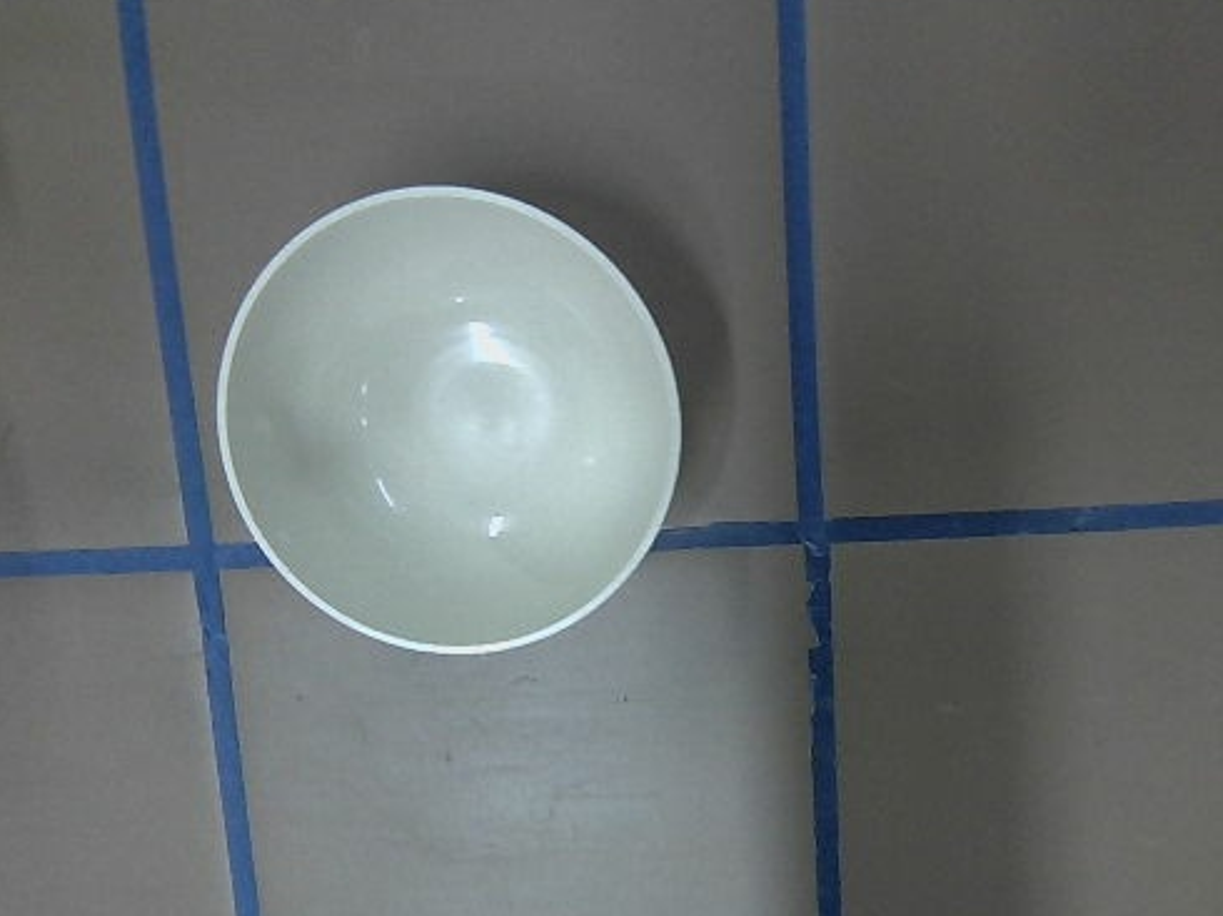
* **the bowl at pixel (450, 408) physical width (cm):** 15.1
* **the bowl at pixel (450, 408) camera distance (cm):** 44.4
